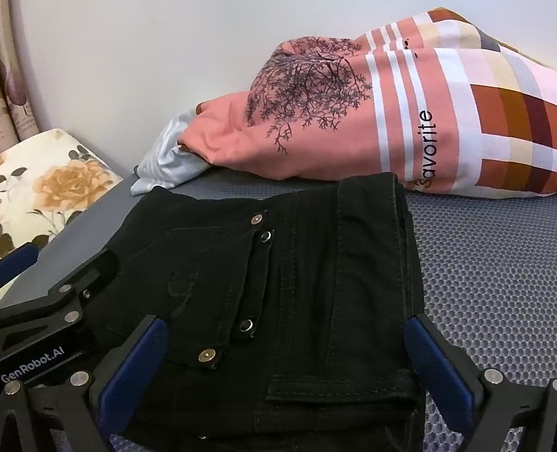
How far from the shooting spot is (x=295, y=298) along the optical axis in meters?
0.158

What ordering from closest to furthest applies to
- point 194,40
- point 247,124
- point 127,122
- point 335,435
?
point 335,435
point 247,124
point 194,40
point 127,122

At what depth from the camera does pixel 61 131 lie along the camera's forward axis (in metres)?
0.563

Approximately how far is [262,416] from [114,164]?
78.3 centimetres

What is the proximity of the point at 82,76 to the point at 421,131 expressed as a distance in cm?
81.2

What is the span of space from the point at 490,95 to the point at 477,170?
0.272 feet

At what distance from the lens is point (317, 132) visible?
28.1cm

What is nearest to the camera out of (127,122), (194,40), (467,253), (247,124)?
(467,253)

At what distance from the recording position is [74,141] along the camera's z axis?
1.863 feet

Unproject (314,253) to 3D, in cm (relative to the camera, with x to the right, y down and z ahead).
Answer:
(2.3, 1.8, 17.7)

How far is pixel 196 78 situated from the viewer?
0.483m

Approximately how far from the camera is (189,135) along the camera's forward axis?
39.6 cm

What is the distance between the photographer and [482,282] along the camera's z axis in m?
0.161

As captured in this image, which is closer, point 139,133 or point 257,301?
point 257,301

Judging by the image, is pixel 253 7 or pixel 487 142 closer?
pixel 487 142

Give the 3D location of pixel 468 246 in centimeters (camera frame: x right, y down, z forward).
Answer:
(15.6, 1.6, 19.4)

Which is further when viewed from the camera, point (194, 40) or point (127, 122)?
point (127, 122)

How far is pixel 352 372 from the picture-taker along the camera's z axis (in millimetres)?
111

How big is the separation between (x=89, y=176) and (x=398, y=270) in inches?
24.91

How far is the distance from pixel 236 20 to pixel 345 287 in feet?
1.574

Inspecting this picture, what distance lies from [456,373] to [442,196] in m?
0.235

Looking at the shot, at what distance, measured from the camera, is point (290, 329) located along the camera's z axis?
14.3cm

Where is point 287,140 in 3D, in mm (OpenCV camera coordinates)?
(10, -94, 299)
